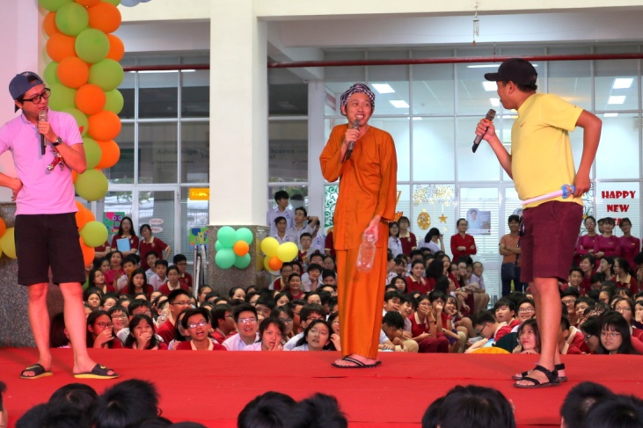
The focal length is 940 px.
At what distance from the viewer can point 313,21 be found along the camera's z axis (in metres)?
14.7

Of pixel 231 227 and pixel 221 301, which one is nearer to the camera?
pixel 221 301

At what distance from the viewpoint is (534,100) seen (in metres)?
4.18

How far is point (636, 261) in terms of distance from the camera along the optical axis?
13.0m

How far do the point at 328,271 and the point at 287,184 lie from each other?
5.85 m

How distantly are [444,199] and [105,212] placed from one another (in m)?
6.14

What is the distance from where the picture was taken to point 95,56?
19.3ft

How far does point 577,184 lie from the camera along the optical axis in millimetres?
4101

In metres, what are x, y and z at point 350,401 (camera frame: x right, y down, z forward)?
(0.12, 0.75, 3.78)

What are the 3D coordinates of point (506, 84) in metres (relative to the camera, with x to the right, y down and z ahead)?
(0.84, -0.59, 4.25)

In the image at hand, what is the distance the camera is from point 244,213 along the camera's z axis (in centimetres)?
1232

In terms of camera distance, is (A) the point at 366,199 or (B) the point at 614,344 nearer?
(A) the point at 366,199

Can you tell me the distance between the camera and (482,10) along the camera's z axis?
1238 cm

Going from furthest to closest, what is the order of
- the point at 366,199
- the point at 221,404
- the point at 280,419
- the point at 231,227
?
the point at 231,227 > the point at 366,199 > the point at 221,404 > the point at 280,419

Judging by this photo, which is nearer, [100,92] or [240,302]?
[100,92]

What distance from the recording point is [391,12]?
12.6m

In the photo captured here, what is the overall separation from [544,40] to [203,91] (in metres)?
6.09

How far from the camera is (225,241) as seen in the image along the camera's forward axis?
39.1 feet

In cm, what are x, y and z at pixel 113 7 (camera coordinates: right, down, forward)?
(-136, -135, 611)

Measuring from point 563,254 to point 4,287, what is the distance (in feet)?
11.1

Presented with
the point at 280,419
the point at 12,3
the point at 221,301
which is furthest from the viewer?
the point at 221,301

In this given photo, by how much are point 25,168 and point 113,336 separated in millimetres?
2670

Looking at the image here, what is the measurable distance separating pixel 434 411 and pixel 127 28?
42.8 ft
